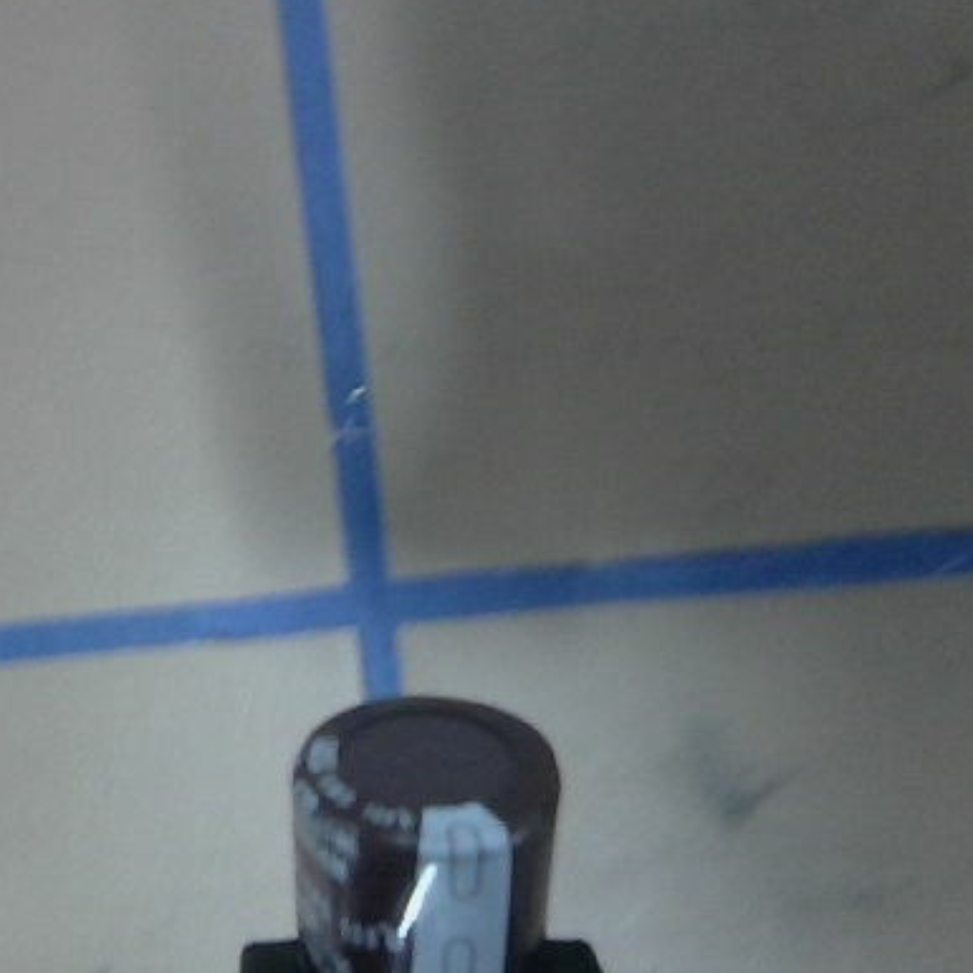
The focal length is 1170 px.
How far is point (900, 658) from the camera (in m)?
0.240
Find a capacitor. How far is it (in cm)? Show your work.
Pixel: (425, 794)
Edge pixels: (304, 945), (534, 945)
Size in pixels = 534 - 304 = 230 px
Physical size ~ 2.6 cm
Depth = focal length * physical size / size in pixels = 1170 * 2.6 / 230 = 13.2 cm
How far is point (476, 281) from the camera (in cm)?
23.4
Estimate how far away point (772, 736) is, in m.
0.248
